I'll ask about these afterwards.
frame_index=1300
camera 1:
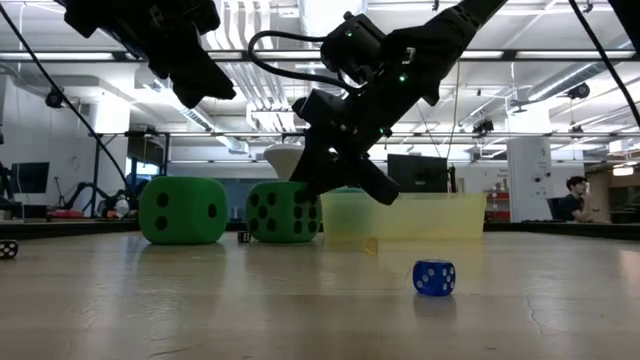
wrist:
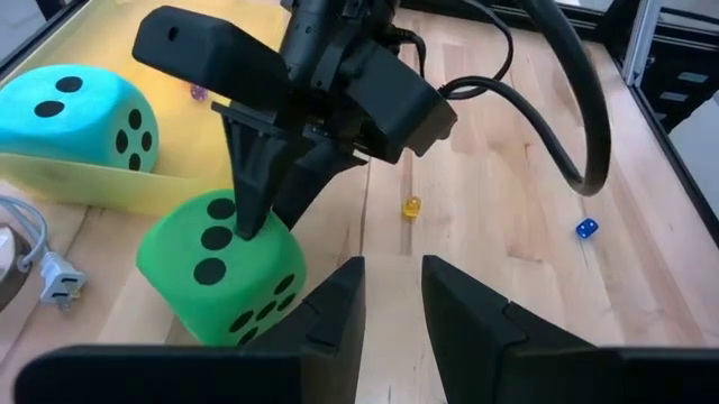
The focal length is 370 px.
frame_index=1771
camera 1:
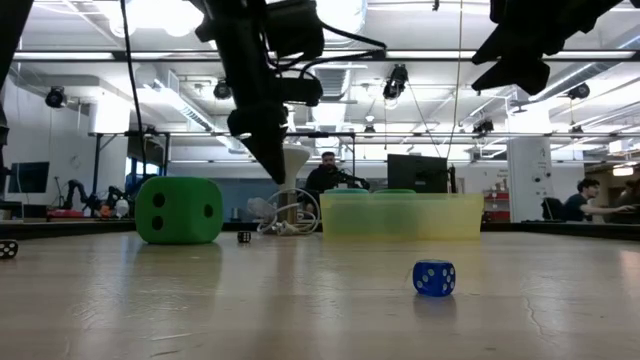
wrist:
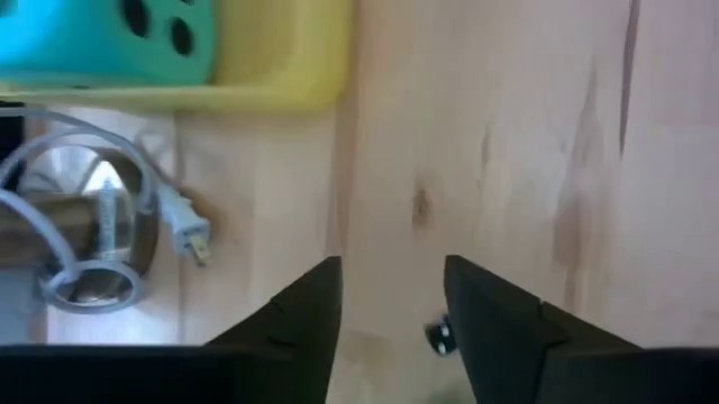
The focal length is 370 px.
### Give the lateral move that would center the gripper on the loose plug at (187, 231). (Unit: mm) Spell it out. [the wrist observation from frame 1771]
left by one hundred three millimetres

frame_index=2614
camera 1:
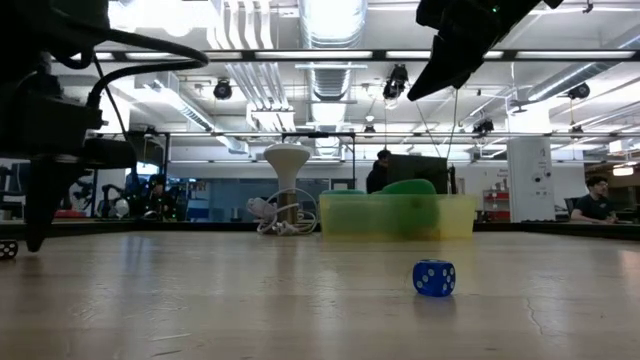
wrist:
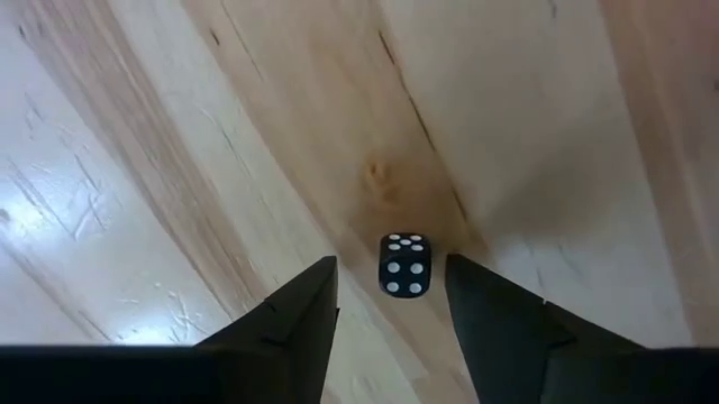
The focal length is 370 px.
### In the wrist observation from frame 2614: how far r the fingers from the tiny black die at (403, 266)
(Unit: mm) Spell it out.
seventeen millimetres

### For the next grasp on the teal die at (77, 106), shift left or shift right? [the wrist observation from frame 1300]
left

